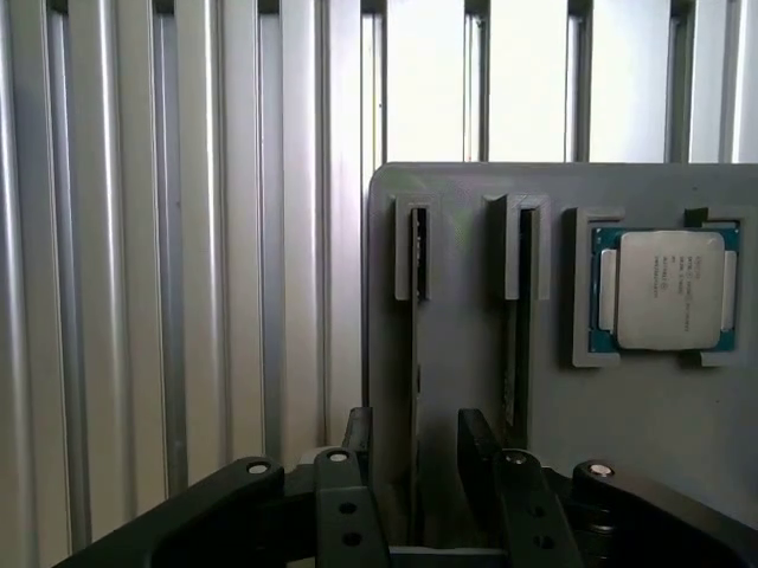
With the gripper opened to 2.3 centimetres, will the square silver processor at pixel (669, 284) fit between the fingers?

No

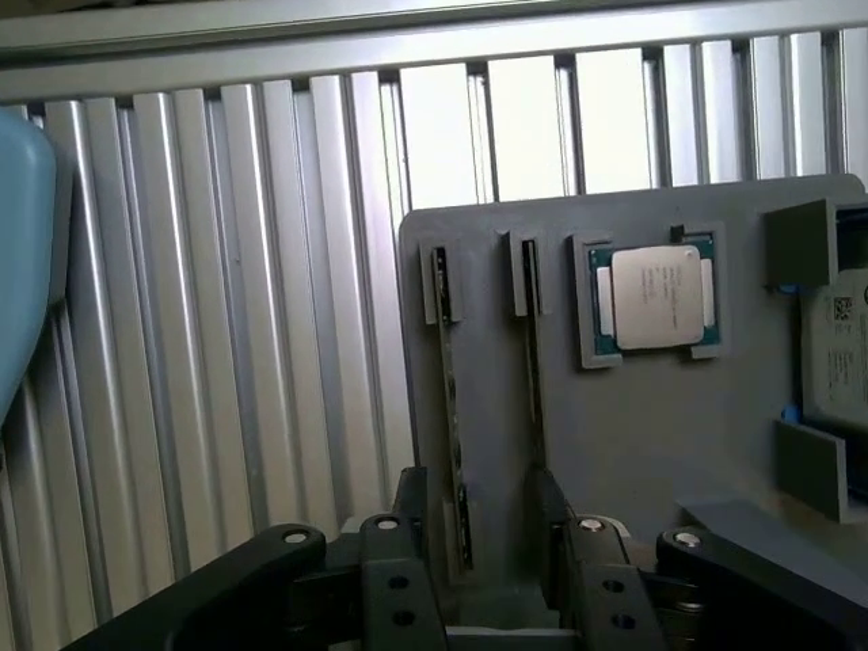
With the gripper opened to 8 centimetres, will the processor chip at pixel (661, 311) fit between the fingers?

Yes

